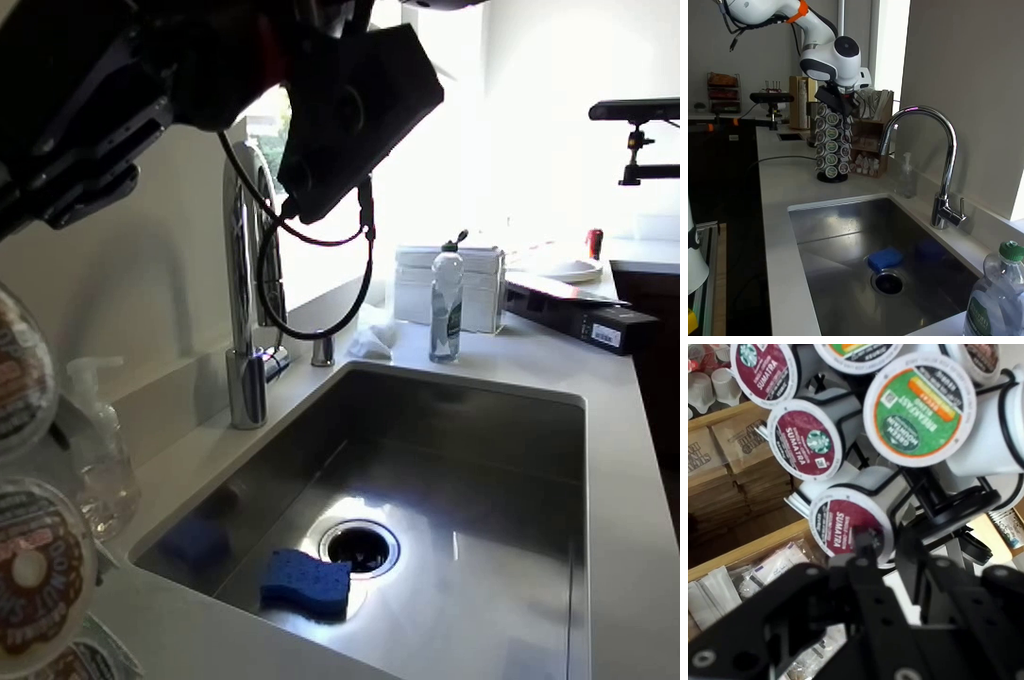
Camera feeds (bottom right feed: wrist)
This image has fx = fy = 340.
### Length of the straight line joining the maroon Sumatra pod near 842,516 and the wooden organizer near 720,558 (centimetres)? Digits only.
15.1

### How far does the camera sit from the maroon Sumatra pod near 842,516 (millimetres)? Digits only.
181

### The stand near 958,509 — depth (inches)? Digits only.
7.9

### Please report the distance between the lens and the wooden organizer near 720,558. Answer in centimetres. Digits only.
28.0

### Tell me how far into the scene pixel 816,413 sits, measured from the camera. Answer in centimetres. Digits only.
18.6

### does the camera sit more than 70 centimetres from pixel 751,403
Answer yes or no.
no

